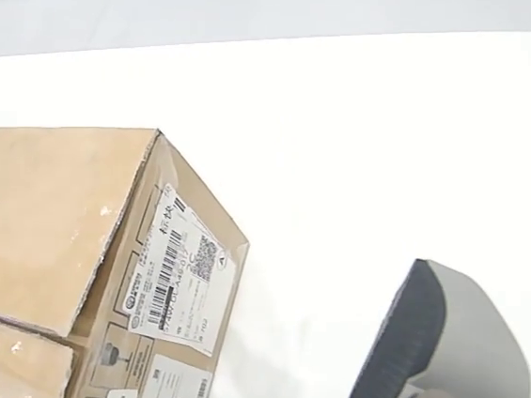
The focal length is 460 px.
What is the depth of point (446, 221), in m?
0.322
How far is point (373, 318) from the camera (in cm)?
32.2
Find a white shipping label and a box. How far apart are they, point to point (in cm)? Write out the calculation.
White shipping label: at (181, 285), depth: about 29.2 cm
Box: at (81, 251), depth: about 23.3 cm
Gap across the image: about 5.4 cm
Depth gap = 29.2 - 23.3 = 5.9 cm
Straight-line distance = sqrt(gap across the image^2 + depth gap^2) = sqrt(5.4^2 + 5.9^2) = 8.0 cm
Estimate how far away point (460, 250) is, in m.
0.313
